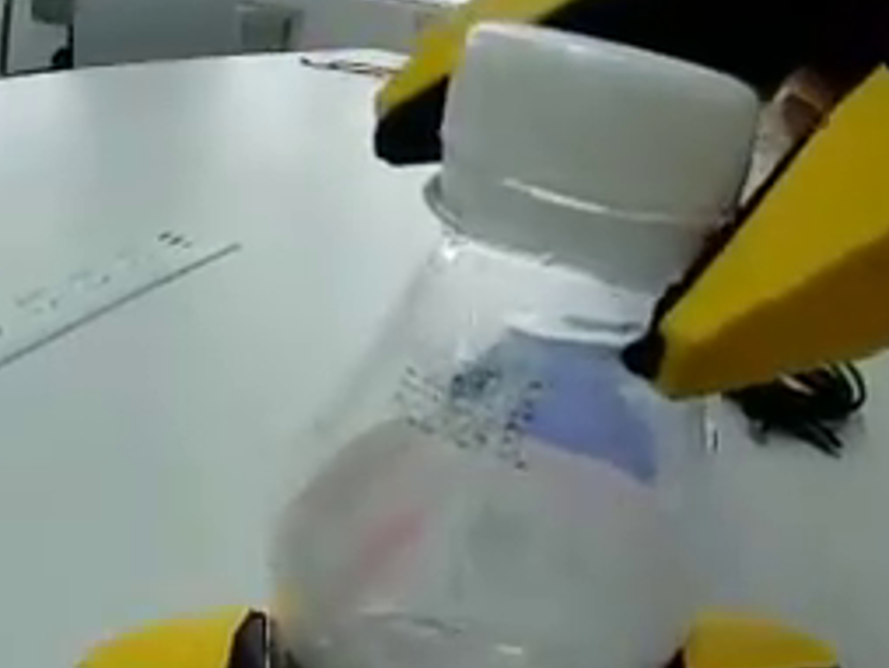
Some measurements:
If the image were mirrored left-to-right, which side would the white cap at (x=586, y=131) be on relative to the white power strip, right or left? left
If the white cap at (x=586, y=131) tows the white power strip behind it, which way is the pair heading in the image, right or left? right
Which of the white power strip or the white cap at (x=586, y=131) leaves more empty space between itself and the bottom of the image? the white cap
Would `dist(the white power strip) > dist(the white cap at (x=586, y=131))` evaluate to true, with dist measured from the camera? yes
If this photo were flipped upside down, would the white power strip appear above the white cap at (x=586, y=131)? yes
